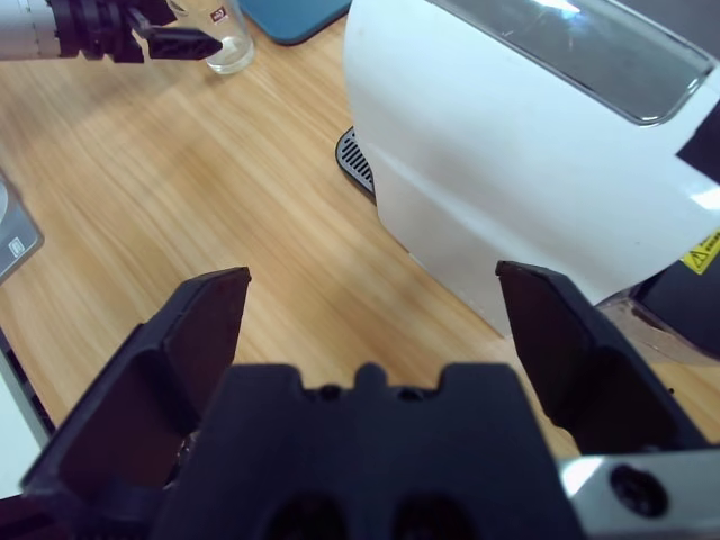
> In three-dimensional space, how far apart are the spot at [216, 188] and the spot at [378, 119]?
Roughly 25.6 centimetres.
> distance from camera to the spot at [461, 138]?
Roughly 16.5 centimetres.
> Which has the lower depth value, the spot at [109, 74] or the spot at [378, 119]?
The spot at [378, 119].
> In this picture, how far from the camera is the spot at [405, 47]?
Roughly 15.7 centimetres.
